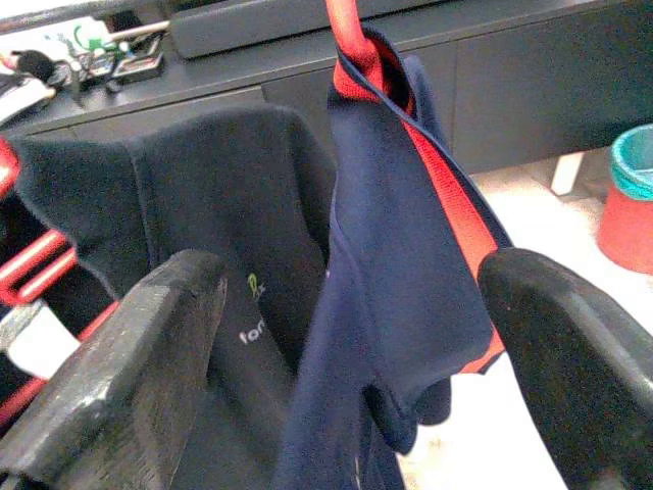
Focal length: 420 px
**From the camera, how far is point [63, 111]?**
Roughly 76.7 centimetres from the viewpoint.

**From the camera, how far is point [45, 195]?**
Roughly 16.1 centimetres from the viewpoint.

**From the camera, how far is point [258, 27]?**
Roughly 81.6 centimetres from the viewpoint.

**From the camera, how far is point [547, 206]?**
Roughly 112.9 centimetres from the viewpoint.

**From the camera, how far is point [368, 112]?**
Roughly 15.7 centimetres from the viewpoint.

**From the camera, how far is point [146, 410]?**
Roughly 6.1 centimetres from the viewpoint.

